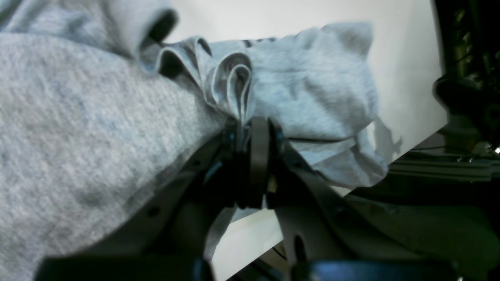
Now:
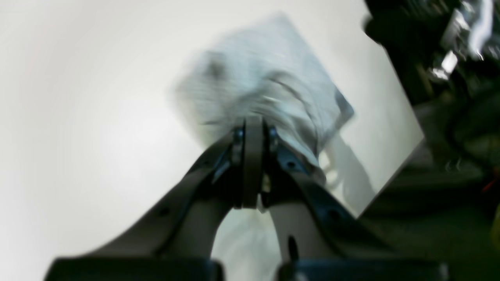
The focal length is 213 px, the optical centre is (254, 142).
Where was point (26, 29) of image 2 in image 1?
out of view
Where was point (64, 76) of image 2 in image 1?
out of view
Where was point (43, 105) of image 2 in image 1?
out of view
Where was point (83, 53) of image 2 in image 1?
out of view
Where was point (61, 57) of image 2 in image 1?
out of view
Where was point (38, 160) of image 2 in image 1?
out of view
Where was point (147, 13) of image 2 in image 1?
out of view
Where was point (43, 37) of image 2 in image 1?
out of view
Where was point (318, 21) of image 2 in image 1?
out of view
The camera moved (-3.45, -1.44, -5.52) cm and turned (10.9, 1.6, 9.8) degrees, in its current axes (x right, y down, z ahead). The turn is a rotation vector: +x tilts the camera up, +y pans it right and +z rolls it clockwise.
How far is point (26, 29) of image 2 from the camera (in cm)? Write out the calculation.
Match in image 1: out of view, so can't triangulate
Depth: about 16.1 cm
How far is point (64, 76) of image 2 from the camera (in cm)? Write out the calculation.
Match in image 1: out of view, so can't triangulate
Depth: about 16.7 cm
